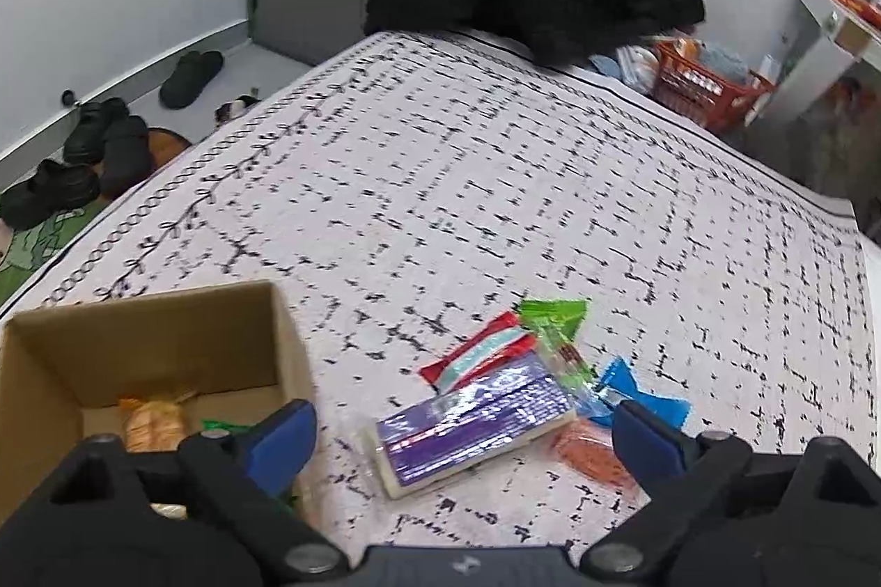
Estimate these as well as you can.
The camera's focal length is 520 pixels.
Please, the length of the purple packet near (510, 404) (meters)? Round it. Answer in JSON.

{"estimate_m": 0.11}

Compare the depth of the purple packet near (510, 404) and the red basket near (692, 90). Which is farther? Answer in JSON.

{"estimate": "red basket"}

Does the width of the purple packet near (510, 404) exceed 0.02 meters? Answer in JSON.

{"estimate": true}

Estimate depth: the brown cardboard box near (228, 345). (in meters) Round it. Answer in JSON.

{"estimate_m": 0.24}

